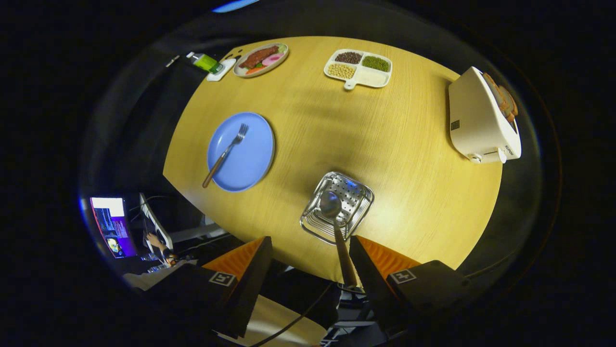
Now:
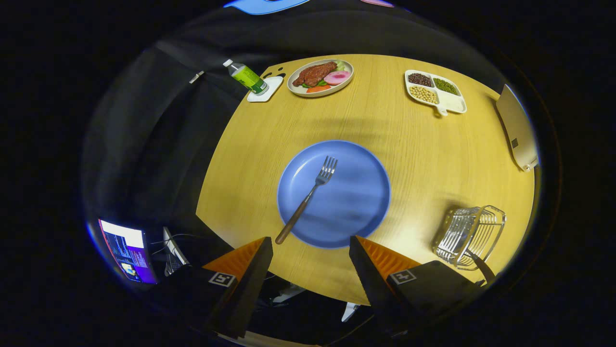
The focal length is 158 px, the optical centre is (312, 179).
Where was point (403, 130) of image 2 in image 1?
[304, 104]
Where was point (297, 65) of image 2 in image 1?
[250, 48]
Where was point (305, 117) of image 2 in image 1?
[239, 95]
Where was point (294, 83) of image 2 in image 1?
[240, 65]
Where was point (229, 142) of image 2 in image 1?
[189, 115]
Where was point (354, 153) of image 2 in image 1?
[258, 123]
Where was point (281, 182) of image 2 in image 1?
[211, 144]
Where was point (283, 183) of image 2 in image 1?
[212, 144]
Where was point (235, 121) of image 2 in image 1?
[195, 97]
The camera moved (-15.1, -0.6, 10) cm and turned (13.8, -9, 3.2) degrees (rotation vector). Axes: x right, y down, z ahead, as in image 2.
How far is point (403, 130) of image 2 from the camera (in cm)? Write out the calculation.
Same point in image 1: (304, 104)
Lens distortion: too large to triangulate
Depth by eye ≈ 25.7 cm
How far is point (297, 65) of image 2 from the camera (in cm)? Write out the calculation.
Same point in image 1: (250, 48)
Lens distortion: too large to triangulate
Depth by eye ≈ 46.4 cm
